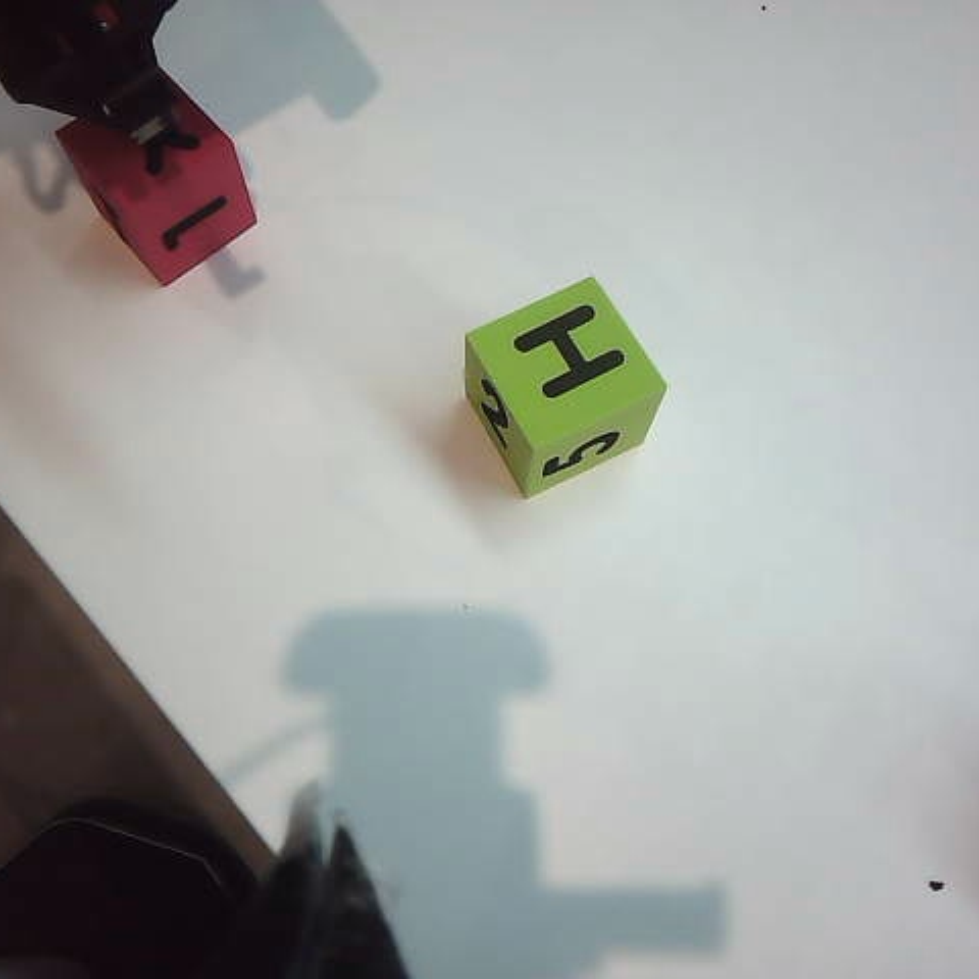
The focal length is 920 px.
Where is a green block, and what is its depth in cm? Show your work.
Pixel: (565, 386)
Edges: (484, 422), (641, 346)
Apparent span = sqrt((641 - 484)^2 + (422 - 346)^2) = 174 px
True span: about 6.2 cm
Distance = focal length * true span / apparent span = 920 * 6.2 / 174 = 32.8 cm
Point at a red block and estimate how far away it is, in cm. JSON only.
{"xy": [176, 215], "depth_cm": 36.4}
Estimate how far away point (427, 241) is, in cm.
39.7
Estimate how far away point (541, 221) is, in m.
0.397
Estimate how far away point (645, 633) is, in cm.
33.3
